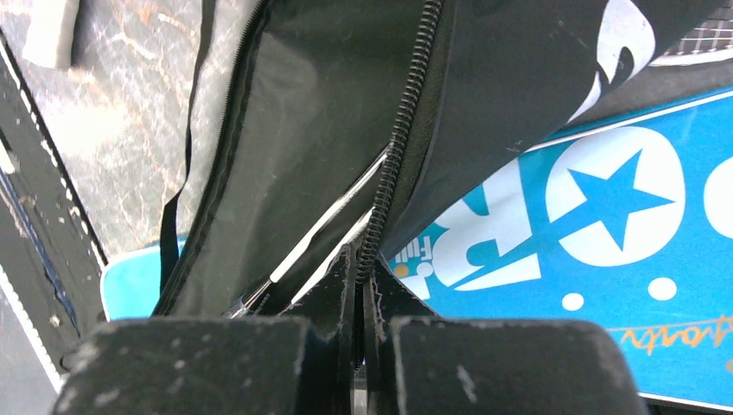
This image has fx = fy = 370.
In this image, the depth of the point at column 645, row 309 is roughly 284 mm.
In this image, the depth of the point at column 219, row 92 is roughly 309 mm.
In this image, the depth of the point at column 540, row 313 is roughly 299 mm.
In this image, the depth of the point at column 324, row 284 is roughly 100 mm.
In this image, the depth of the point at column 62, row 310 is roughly 382 mm.
